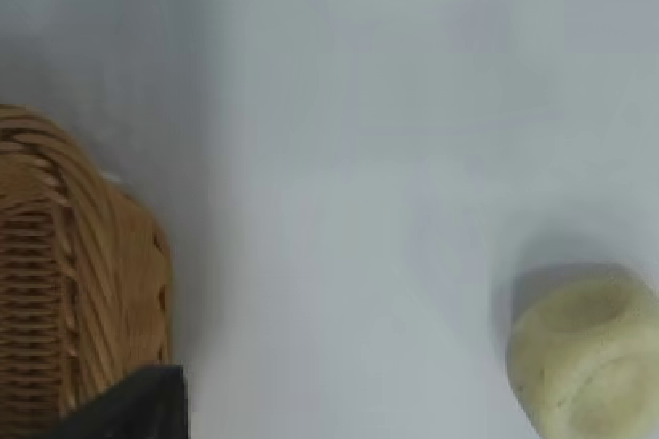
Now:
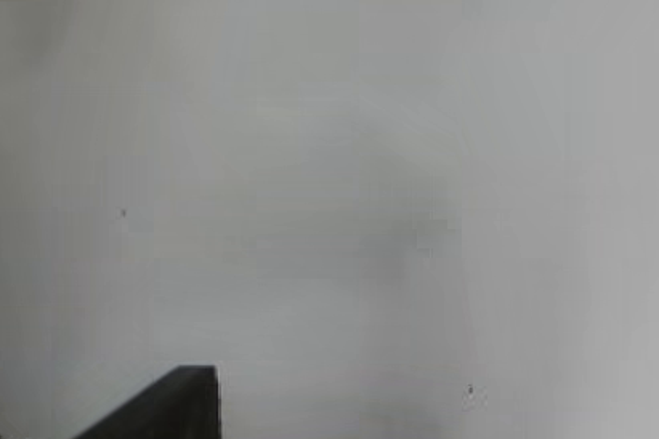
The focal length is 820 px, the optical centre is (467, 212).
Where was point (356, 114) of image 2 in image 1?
out of view
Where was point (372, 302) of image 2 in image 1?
out of view
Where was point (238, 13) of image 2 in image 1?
out of view
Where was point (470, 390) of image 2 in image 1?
out of view
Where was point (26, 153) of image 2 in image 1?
out of view
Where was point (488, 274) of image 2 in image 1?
out of view
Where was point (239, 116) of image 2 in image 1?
out of view
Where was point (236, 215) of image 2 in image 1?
out of view
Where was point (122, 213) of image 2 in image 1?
out of view
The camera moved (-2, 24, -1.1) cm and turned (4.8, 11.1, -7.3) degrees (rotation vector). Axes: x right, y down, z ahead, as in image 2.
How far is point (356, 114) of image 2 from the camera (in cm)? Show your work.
Same point in image 1: out of view, so can't triangulate
Estimated depth ≈ 29.1 cm
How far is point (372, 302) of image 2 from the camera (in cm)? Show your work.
Same point in image 1: out of view, so can't triangulate
Estimated depth ≈ 28.6 cm
